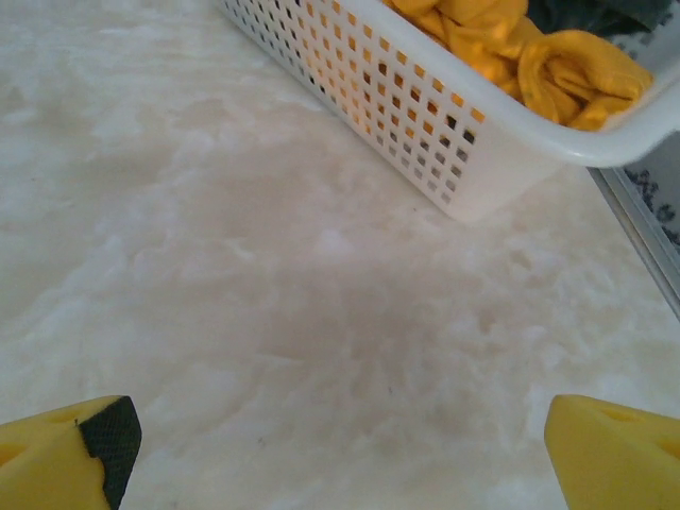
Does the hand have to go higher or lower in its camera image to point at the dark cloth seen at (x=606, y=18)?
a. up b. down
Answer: a. up
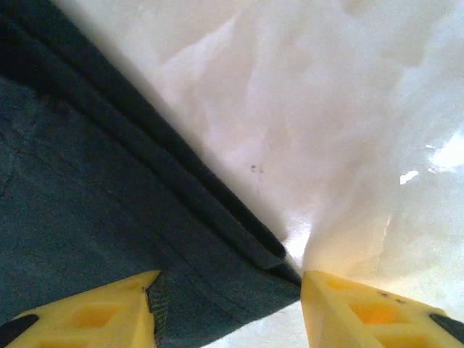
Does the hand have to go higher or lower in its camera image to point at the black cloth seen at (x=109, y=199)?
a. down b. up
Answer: b. up
